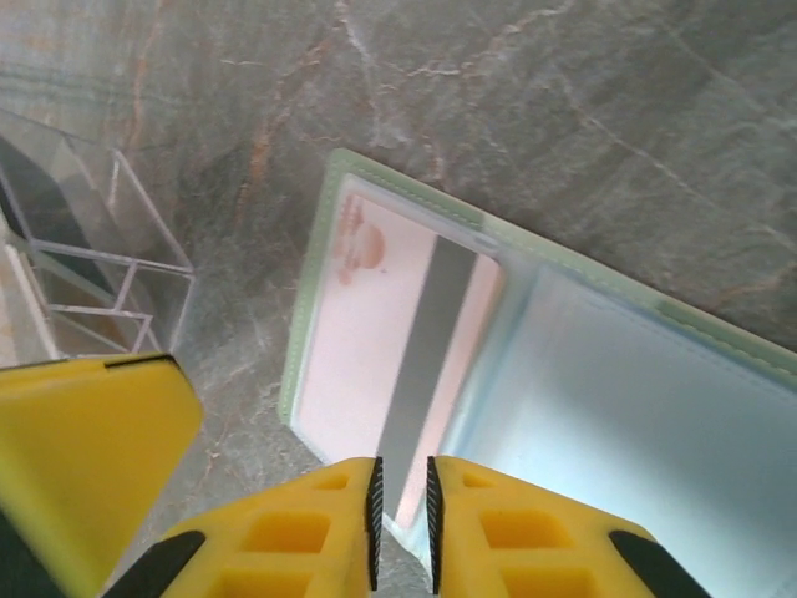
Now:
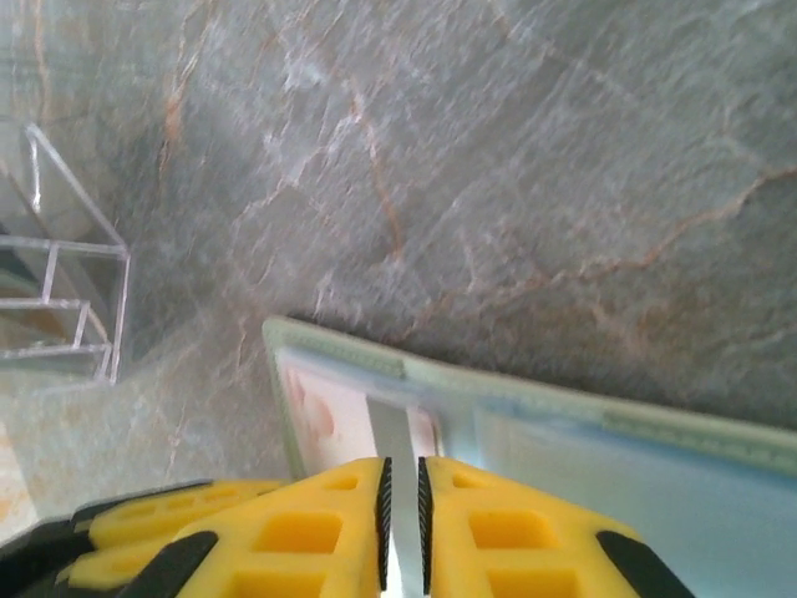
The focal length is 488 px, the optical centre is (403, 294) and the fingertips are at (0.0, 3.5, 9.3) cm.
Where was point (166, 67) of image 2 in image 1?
[259, 116]
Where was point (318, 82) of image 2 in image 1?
[402, 143]
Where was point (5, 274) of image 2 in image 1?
[86, 283]
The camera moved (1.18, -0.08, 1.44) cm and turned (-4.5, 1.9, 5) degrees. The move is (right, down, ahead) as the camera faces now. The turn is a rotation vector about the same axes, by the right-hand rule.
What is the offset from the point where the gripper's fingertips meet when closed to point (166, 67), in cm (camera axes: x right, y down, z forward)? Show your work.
In image 1: (259, 116)
Lens distortion: small
With the camera's turn undone = (259, 116) rotated by (4.5, -1.9, -5) degrees = (219, 84)
Disparity in x = 219 − 166 = 53 px
Pixels from centre = 219 − 403 = -184 px
Depth = (focal length × move right − pixels from centre × move ahead) / disparity = (488 × 1.18 − (-184) × 1.44) / 53 = (575.84 − (-264.96)) / 53 = 840.8 / 53 = 15.9 cm
Right of the camera = (x − centre x) × depth / focal length = (166 − 403) × 15.9 / 488 = -7.7 cm
Down from the camera = (y − centre y) × depth / focal length = (67 − 294) × 15.9 / 488 = -7.4 cm
Offset = (right, down, depth) − fingertips = (-7.7, -7.4, 15.9) − (0.0, 3.5, 9.3) = (-7.7, -10.9, 6.6) cm
Between the fingers? no
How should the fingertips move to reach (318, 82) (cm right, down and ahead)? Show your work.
In image 1: (402, 143)
Lens distortion: small
With the camera's turn undone = (402, 143) rotated by (4.5, -1.9, -5) degrees = (370, 101)
Disparity in x = 370 − 318 = 52 px
Pixels from centre = 370 − 403 = -33 px
Depth = (focal length × move right − pixels from centre × move ahead) / disparity = (488 × 1.18 − (-33) × 1.44) / 52 = (575.84 − (-47.52)) / 52 = 623.36 / 52 = 12.0 cm
Right of the camera = (x − centre x) × depth / focal length = (318 − 403) × 12.0 / 488 = -2.1 cm
Down from the camera = (y − centre y) × depth / focal length = (82 − 294) × 12.0 / 488 = -5.2 cm
Offset = (right, down, depth) − fingertips = (-2.1, -5.2, 12.0) − (0.0, 3.5, 9.3) = (-2.1, -8.7, 2.7) cm
Between the fingers? no
